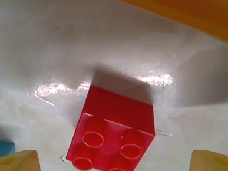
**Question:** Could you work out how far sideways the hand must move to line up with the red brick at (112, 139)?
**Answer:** Left 0.1 cm.

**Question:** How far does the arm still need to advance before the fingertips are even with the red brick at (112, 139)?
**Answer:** Around 0.7 cm.

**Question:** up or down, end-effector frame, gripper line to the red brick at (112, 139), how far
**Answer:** Up 0.6 cm.

